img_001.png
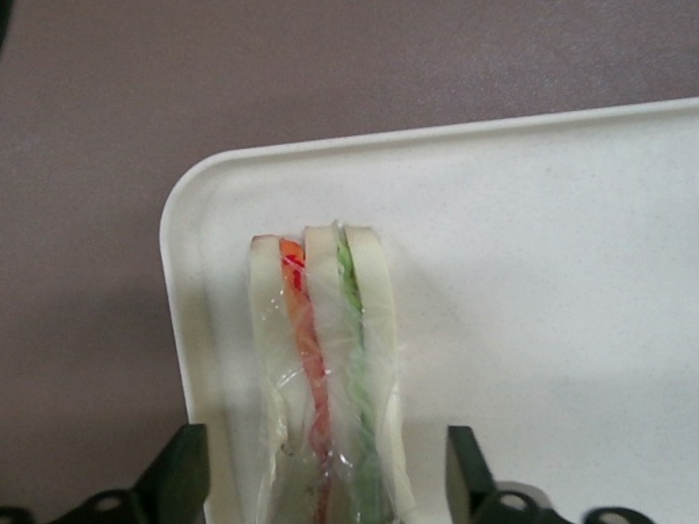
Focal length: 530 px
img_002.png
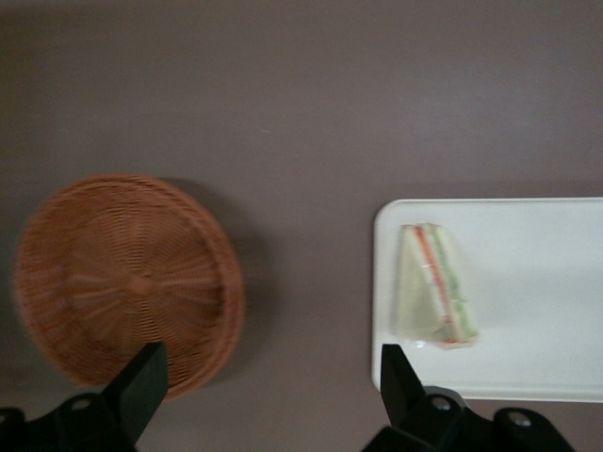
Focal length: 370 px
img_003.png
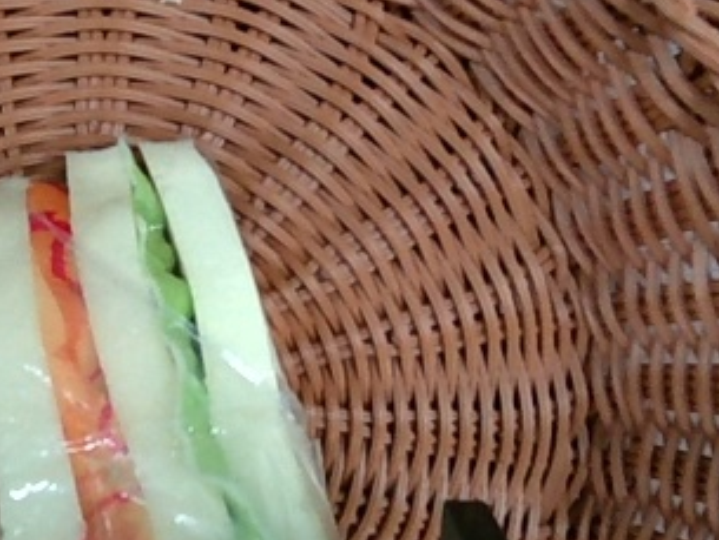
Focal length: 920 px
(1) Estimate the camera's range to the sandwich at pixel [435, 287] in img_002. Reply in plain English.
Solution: The distance between the lens and the sandwich at pixel [435, 287] in img_002 is 40.3 centimetres.
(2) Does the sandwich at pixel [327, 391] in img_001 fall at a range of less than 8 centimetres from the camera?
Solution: No
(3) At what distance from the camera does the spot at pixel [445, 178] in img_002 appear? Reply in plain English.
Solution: Along the camera's viewing axis, the spot at pixel [445, 178] in img_002 is 44.6 centimetres out.
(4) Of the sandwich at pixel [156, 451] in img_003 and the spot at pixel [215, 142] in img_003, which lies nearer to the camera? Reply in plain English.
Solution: Of the sandwich at pixel [156, 451] in img_003 and the spot at pixel [215, 142] in img_003, the camera is closer to the sandwich at pixel [156, 451] in img_003.
